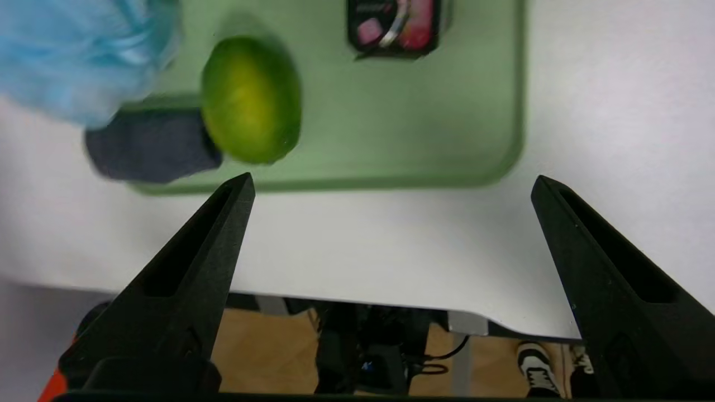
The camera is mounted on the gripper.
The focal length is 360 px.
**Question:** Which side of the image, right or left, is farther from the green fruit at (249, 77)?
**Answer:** right

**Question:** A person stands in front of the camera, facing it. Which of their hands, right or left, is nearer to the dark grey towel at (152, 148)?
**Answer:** right

